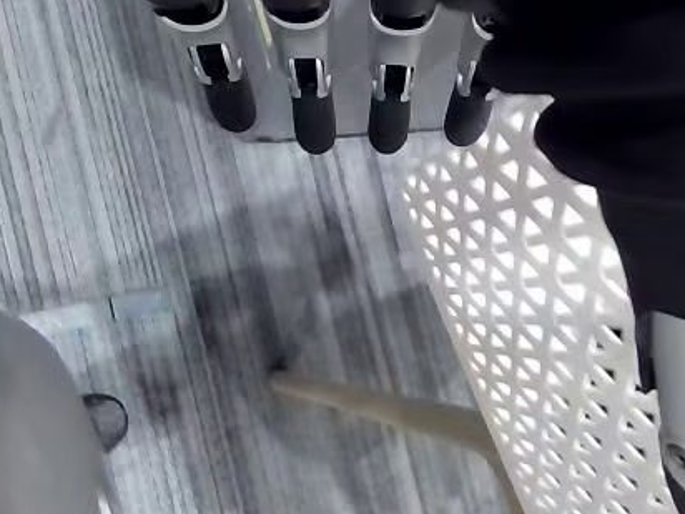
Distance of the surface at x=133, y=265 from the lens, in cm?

Somewhere near 56.4 centimeters.

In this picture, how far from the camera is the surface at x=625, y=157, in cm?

Somewhere near 5.9 centimeters.

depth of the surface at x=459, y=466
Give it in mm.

It's 664 millimeters away.

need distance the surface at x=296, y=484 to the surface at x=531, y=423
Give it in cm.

My estimate is 43.3 centimeters.

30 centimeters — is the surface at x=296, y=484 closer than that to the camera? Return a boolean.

False

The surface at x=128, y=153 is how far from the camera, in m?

I'd say 0.573 meters.

